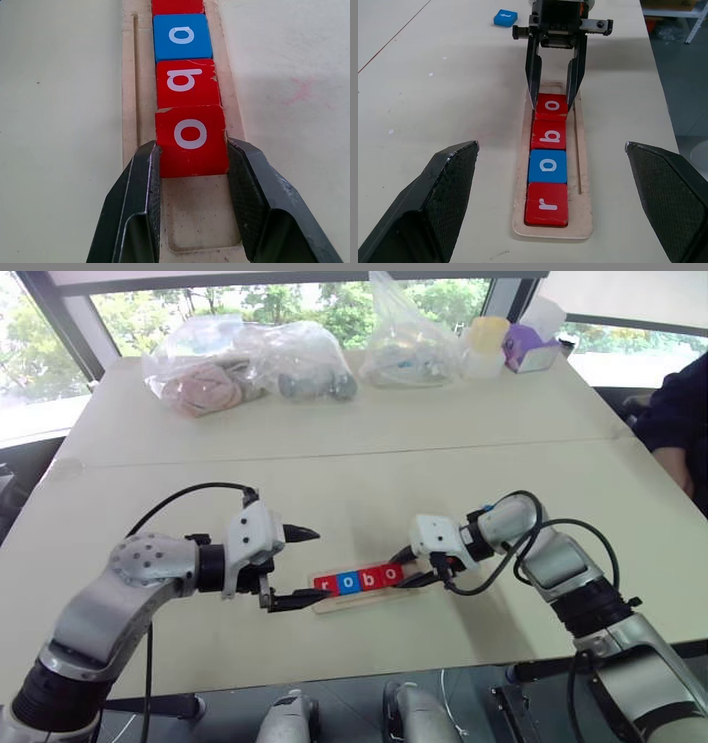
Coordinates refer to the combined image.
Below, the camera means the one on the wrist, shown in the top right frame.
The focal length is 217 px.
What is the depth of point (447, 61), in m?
0.286
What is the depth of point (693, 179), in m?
0.065
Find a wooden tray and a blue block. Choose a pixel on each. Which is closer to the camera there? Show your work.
Wooden tray: at (585, 208), depth ≈ 16.2 cm
Blue block: at (505, 17), depth ≈ 33.4 cm
Compare the depths: 16.2 < 33.4
Closer: wooden tray
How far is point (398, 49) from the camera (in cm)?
30.7
